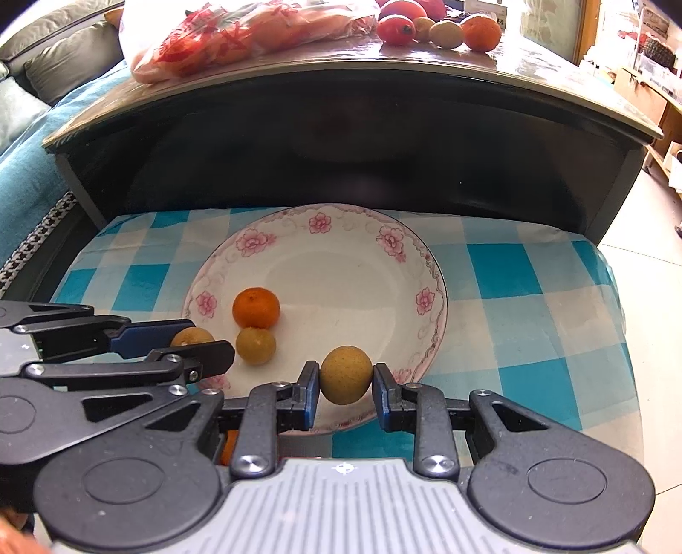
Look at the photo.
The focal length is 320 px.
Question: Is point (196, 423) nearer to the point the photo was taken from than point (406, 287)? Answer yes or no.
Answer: Yes.

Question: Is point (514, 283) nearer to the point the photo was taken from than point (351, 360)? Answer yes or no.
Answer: No.

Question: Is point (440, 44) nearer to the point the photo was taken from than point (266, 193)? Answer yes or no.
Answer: Yes.

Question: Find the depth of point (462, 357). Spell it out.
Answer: Twenty centimetres.

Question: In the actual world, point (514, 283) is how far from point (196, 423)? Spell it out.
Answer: Twenty-four centimetres.

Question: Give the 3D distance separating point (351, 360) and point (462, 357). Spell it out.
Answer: Eleven centimetres.

